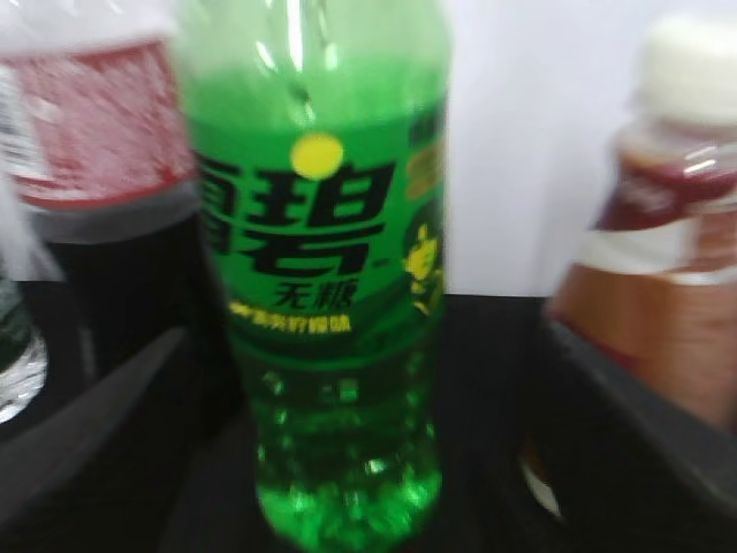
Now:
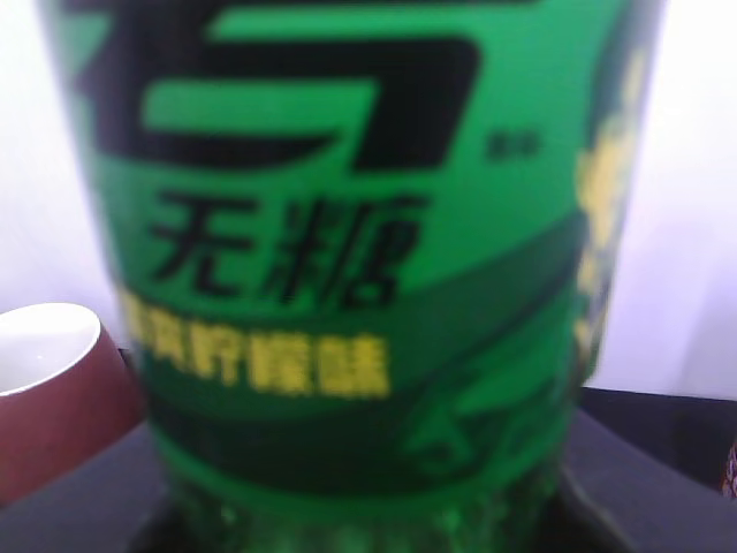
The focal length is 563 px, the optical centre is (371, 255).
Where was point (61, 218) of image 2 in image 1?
out of view
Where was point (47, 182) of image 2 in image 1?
out of view
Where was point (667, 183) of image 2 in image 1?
[514, 16]
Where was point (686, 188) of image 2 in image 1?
[540, 23]
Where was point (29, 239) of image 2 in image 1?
out of view
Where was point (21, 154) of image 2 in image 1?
out of view
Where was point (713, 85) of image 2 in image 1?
out of view
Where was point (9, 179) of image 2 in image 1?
out of view
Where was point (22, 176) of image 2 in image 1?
out of view
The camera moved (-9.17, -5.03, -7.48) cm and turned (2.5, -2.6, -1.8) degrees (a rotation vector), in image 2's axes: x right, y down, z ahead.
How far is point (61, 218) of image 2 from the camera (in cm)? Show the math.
Same point in image 1: out of view, so can't triangulate
Depth by eye ≈ 44.0 cm
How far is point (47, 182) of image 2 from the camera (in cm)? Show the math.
Same point in image 1: out of view, so can't triangulate
Depth by eye ≈ 42.4 cm
